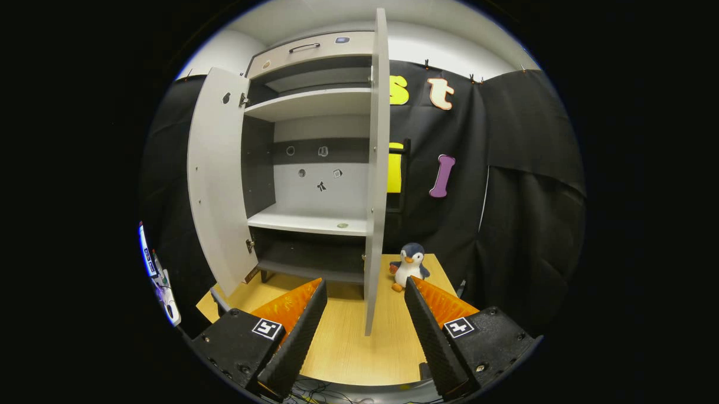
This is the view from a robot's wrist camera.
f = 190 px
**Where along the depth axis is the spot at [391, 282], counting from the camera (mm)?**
752 mm.

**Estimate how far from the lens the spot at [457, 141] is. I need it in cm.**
96.4 cm.

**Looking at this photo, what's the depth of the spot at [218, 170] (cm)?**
46.3 cm.

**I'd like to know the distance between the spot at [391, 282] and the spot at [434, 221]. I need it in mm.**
547 mm.

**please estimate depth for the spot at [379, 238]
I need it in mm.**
266 mm.

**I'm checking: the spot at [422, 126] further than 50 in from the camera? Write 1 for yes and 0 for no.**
0

